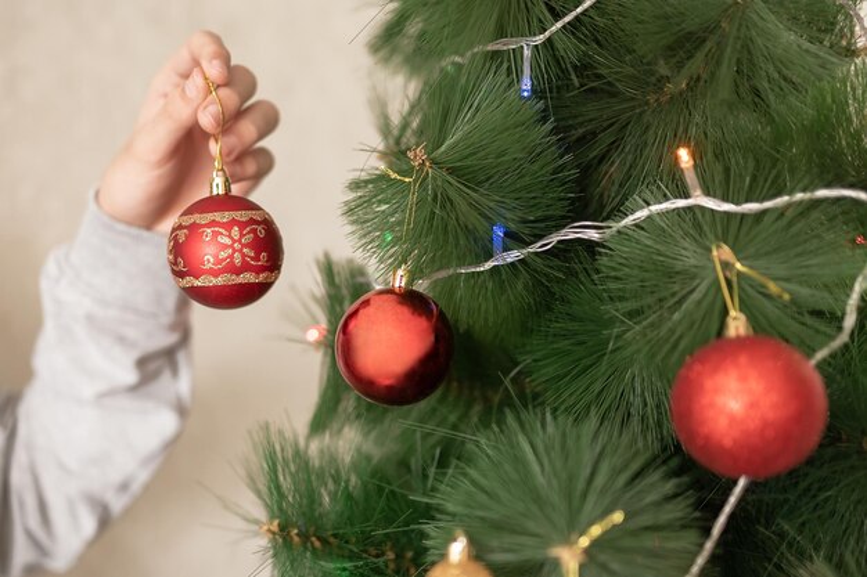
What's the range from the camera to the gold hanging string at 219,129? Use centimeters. about 75 cm
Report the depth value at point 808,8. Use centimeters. about 63 cm
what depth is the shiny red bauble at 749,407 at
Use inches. about 20 in
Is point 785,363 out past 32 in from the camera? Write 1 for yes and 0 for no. 0
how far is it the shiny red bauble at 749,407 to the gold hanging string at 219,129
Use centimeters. about 37 cm
